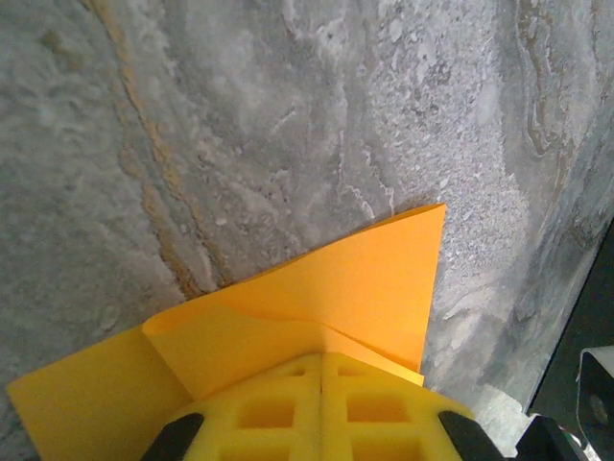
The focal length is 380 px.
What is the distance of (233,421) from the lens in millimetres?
63

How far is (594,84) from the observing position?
0.166m

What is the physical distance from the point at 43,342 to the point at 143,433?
29 mm

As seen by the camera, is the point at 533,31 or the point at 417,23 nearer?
the point at 417,23

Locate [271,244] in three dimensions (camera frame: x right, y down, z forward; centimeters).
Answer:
(-0.8, 0.3, 7.2)

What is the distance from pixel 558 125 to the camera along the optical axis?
15.3 cm

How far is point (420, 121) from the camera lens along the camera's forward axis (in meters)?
0.090

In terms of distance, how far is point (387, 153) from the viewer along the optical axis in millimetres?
86

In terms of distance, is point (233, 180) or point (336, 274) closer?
point (233, 180)

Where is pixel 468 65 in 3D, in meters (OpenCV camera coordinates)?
(0.040, -0.042, 0.096)

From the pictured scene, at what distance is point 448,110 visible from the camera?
97mm

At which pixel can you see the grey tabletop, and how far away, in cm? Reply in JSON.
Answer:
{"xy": [289, 125], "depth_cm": 6.6}

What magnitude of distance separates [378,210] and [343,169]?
0.017m

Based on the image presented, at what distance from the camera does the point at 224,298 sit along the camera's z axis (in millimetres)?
69

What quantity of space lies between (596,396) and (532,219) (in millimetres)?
73

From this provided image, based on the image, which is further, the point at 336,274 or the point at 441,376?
the point at 441,376

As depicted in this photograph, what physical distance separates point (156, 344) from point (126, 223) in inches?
0.89

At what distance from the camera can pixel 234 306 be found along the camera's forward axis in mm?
71
